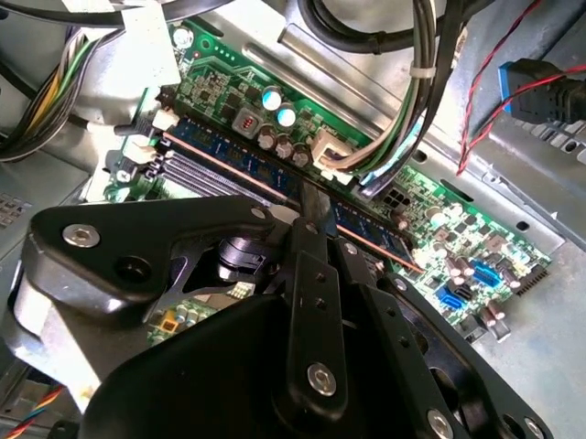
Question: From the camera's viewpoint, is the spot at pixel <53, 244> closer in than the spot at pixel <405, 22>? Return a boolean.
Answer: True

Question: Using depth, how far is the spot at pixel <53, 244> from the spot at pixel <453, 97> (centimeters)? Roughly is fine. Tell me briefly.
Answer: About 18 cm, straight-line.

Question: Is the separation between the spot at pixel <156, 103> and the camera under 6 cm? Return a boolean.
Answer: False

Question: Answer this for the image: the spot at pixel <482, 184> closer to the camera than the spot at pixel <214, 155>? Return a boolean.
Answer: False

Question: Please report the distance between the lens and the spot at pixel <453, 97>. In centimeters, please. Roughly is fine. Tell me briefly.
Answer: Close to 18 cm.

